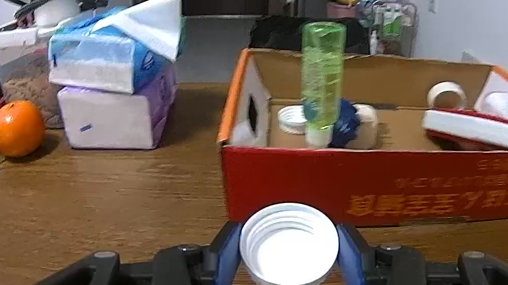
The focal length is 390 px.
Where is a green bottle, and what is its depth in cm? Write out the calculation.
Pixel: (323, 81)
Opposite edges: (301, 84), (341, 86)
Size in the image = sqrt((341 - 301)**2 + (86 - 84)**2) = 40 px
Real size ~ 3.3 cm
Distance from the camera = focal length * real size / size in the image = 390 * 3.3 / 40 = 32.2 cm
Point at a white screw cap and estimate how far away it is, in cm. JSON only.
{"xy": [289, 245], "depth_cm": 13.5}
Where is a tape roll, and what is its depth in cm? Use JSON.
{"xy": [446, 95], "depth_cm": 44.8}
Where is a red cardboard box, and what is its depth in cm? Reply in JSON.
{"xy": [395, 190], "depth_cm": 25.9}
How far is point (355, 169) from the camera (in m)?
0.248
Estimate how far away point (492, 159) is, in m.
0.250
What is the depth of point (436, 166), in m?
0.249
